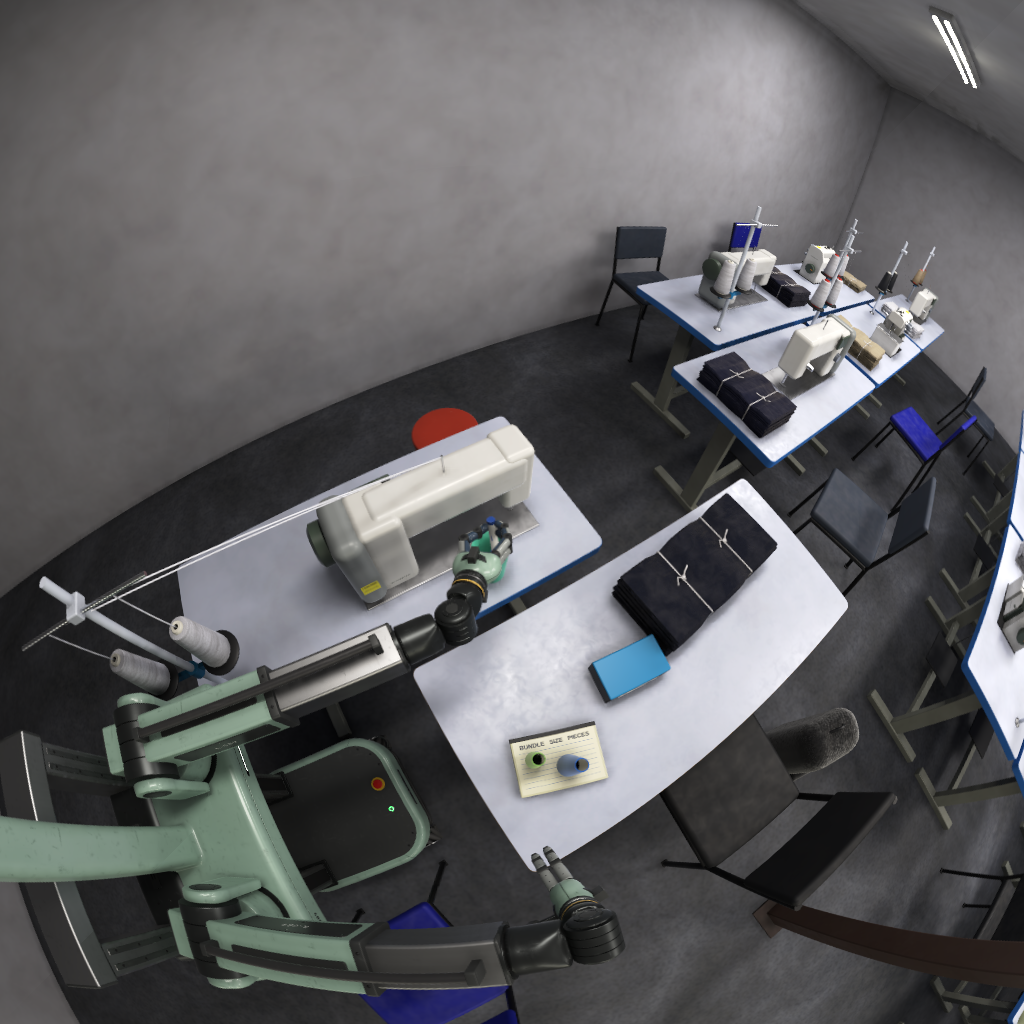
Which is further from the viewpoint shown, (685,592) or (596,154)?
(596,154)

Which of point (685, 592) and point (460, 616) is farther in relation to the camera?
point (685, 592)

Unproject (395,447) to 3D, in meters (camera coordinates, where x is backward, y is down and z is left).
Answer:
(-2.370, -0.357, 0.644)

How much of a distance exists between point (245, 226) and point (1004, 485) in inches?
236.78

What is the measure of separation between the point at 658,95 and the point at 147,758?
358.9cm

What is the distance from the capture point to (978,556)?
188.2 centimetres

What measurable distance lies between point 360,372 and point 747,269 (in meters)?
2.20

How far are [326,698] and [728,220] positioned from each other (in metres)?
4.28

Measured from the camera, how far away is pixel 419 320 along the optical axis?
8.014ft

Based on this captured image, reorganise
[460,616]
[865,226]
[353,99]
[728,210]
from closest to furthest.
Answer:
1. [460,616]
2. [353,99]
3. [728,210]
4. [865,226]

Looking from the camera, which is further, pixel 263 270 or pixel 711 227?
pixel 711 227

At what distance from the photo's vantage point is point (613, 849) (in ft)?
4.36

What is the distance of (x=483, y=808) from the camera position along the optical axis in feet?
4.67

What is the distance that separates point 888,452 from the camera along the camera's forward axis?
2547 millimetres

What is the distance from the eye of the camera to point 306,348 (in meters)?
2.16

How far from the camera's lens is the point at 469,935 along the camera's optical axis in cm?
34.2

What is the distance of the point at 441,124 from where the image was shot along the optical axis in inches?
60.39

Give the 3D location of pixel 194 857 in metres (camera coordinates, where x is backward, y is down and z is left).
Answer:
(-0.472, 0.622, 0.572)

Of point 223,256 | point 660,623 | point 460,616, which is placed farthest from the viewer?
point 223,256

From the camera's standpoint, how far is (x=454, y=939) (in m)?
0.33

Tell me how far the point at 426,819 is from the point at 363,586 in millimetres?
923

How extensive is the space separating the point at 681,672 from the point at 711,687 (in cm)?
9.3

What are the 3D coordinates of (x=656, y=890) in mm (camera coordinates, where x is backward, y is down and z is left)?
(-1218, 1484, -566)
